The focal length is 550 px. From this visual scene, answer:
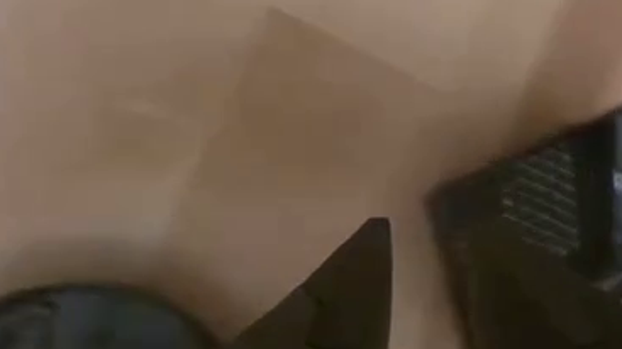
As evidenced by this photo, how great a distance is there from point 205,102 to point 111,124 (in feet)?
0.059

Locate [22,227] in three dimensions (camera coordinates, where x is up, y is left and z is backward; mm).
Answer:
(-10, 54, -112)

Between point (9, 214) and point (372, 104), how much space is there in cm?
7.5

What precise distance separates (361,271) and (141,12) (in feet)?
0.207

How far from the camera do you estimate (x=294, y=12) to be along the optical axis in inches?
4.42

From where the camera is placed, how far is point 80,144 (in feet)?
0.359

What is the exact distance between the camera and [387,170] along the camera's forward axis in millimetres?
133

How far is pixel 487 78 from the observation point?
0.132 meters

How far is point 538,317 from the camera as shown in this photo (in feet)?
0.226

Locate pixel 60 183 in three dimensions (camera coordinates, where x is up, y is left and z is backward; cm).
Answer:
(-0.2, 4.7, -11.1)

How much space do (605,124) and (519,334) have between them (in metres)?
0.091

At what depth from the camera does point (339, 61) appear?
0.119 meters

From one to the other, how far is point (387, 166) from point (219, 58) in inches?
1.85

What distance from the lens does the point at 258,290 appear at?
13.4cm

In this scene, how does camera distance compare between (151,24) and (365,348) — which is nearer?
(365,348)

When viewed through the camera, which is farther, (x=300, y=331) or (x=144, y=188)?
(x=144, y=188)

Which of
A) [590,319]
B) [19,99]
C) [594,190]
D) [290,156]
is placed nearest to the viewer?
[590,319]

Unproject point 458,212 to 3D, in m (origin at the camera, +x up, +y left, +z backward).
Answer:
(-0.010, -0.038, -0.139)

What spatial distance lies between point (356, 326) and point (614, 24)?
122 millimetres

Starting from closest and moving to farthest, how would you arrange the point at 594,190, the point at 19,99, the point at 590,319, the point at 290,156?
the point at 590,319 → the point at 19,99 → the point at 290,156 → the point at 594,190

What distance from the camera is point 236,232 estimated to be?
126 millimetres

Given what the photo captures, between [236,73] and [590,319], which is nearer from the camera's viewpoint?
[590,319]

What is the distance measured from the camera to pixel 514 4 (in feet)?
0.416
